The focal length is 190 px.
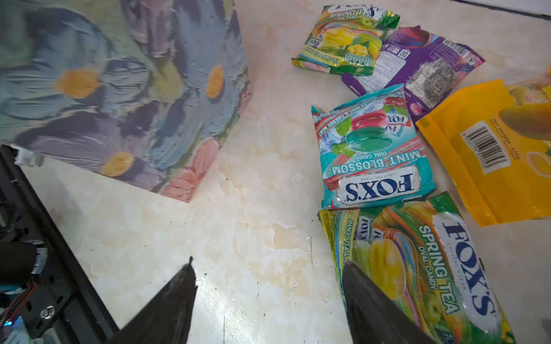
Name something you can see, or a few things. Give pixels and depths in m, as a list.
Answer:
- green-yellow packet [417,268]: 0.189 m

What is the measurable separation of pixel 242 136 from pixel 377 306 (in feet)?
0.930

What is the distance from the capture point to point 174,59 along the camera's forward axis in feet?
0.611

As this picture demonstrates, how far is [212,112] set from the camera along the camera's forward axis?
0.875 feet

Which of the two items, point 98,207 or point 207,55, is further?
point 98,207

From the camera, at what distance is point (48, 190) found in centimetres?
36.3

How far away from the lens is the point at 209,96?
0.822ft

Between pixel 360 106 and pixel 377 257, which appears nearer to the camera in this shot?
pixel 377 257

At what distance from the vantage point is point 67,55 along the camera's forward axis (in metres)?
0.122

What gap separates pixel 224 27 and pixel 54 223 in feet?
1.363

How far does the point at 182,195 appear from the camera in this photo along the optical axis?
28.6cm

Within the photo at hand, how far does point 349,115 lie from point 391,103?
0.052 m

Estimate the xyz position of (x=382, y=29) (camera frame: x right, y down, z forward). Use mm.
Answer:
(184, -200, 307)

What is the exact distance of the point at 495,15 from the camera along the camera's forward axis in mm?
317

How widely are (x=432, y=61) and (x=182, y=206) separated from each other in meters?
0.415

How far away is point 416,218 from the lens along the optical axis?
20.7 cm

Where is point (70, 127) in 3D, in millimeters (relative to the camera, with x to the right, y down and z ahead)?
(-140, -23, 137)

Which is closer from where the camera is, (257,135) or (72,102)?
(72,102)
